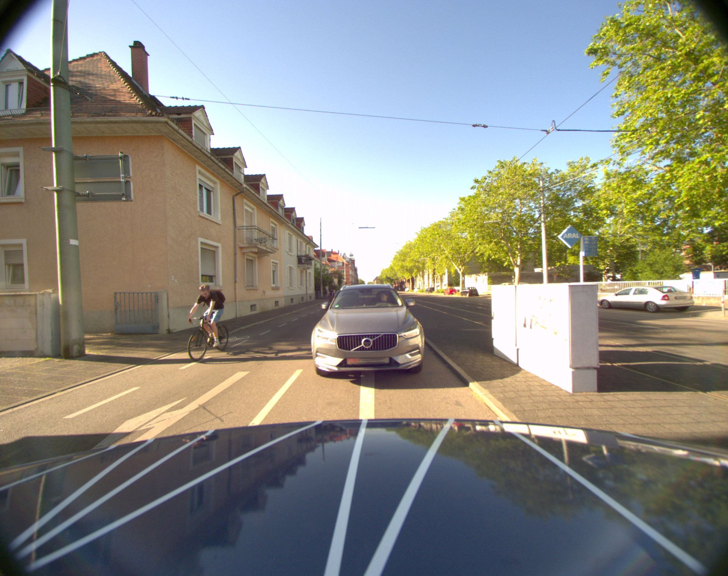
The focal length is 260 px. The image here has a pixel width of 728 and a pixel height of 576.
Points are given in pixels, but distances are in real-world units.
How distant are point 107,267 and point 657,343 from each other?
55.5 ft

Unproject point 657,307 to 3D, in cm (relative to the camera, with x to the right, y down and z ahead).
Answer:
(1545, 89, 1350)

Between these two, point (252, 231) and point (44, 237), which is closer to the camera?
point (44, 237)

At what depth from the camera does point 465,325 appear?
10.1 metres

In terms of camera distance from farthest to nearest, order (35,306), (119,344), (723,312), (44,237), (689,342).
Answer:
(723,312) → (44,237) → (119,344) → (689,342) → (35,306)

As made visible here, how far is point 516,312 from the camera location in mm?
4363

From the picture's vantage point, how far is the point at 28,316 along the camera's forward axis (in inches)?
229

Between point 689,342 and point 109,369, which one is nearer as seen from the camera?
point 109,369

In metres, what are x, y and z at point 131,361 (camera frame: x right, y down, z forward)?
(-5.88, 1.77, 6.41)

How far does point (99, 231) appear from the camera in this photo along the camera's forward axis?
9.18 meters

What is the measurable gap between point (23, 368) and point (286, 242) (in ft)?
60.3

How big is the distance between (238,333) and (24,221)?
8352 millimetres

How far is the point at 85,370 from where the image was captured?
18.4ft

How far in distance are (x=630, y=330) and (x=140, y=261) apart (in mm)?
16689

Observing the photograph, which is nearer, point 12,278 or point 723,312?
point 12,278

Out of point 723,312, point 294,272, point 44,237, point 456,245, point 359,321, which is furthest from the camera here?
point 456,245

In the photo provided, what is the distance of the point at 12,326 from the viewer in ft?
19.0

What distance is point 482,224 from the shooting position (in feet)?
89.2

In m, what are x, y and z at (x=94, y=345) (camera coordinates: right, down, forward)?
(-8.39, 1.68, 7.92)

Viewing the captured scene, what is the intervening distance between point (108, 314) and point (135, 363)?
4.73 meters

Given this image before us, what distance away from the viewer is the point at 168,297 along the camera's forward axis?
9.36 meters

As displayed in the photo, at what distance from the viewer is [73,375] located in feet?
17.5

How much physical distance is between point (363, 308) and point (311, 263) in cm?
2309
